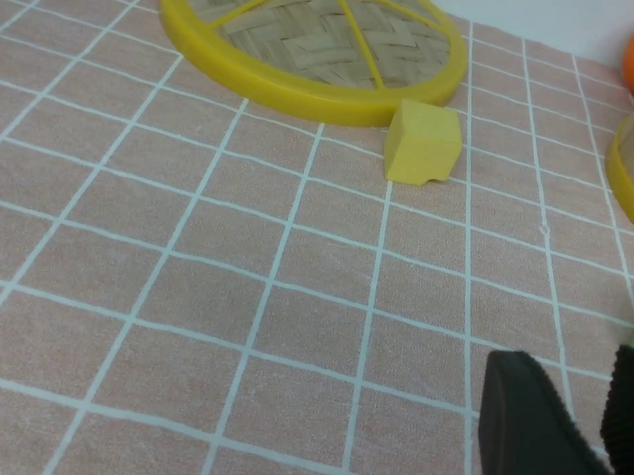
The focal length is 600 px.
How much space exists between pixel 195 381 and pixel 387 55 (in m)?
0.279

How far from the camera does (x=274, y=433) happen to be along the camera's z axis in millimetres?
237

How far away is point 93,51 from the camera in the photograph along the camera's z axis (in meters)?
0.383

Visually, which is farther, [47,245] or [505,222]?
[505,222]

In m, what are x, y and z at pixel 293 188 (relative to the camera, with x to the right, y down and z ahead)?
(-0.013, -0.028, 0.342)

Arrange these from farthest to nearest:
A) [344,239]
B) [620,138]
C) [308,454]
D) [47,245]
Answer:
[620,138], [344,239], [47,245], [308,454]

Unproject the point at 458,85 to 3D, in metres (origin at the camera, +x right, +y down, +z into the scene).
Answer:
(0.103, -0.111, 0.437)

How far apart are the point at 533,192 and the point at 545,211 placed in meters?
0.017

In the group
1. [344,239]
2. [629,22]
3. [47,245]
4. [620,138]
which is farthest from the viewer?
[629,22]

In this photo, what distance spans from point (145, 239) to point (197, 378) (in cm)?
7.7

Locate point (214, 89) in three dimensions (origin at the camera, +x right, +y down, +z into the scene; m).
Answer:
(-0.065, -0.094, 0.388)

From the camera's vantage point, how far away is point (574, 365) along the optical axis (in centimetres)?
30.2

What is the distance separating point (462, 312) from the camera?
307 mm

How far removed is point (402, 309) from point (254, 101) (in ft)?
0.568

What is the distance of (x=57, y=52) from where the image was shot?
1.219ft

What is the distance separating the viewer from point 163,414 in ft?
0.752

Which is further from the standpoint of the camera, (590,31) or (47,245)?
(590,31)

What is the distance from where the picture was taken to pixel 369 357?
273 millimetres

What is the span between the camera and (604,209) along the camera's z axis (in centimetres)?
40.5

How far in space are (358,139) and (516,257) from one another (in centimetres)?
12.4

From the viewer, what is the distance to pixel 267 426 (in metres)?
0.237

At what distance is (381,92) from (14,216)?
0.229 m

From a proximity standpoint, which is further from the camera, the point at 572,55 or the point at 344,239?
the point at 572,55
